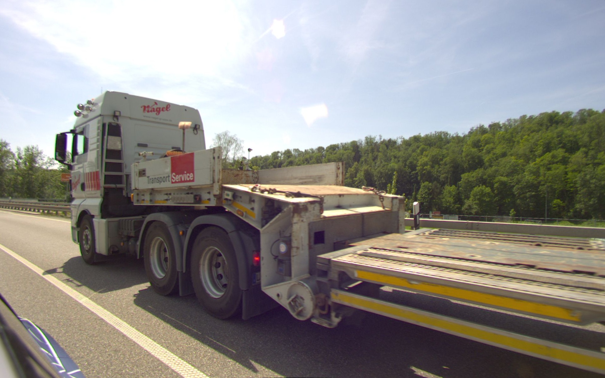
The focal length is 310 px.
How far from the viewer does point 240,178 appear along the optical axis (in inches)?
128

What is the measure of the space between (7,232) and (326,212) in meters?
15.4

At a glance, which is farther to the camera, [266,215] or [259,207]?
[266,215]

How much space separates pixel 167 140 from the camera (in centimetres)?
583

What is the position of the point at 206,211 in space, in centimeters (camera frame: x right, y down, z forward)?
(-188, 47, 645)

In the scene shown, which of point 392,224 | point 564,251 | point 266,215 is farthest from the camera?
point 266,215

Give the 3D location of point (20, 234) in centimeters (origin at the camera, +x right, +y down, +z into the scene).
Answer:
(-1068, 173, 1211)

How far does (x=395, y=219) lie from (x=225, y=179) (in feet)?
6.17

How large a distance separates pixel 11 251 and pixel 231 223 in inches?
266

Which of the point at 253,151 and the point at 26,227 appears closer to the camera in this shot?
the point at 253,151

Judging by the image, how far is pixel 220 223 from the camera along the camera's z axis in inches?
237

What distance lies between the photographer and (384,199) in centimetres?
226

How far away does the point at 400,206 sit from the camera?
2369 millimetres

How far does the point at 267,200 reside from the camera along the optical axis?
10.1ft

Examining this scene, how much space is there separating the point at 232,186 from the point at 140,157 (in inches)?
111

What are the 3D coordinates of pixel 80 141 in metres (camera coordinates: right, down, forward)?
(-4.55, -0.95, 6.58)

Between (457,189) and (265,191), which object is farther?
(457,189)

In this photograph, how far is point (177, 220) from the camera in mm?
5548

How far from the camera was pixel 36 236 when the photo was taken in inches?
445

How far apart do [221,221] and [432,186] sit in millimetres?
3725

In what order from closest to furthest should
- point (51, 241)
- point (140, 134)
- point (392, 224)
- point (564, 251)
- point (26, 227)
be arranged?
1. point (392, 224)
2. point (564, 251)
3. point (140, 134)
4. point (51, 241)
5. point (26, 227)

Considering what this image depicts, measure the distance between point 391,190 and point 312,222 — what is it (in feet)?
6.32

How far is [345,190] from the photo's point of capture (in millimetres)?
2494
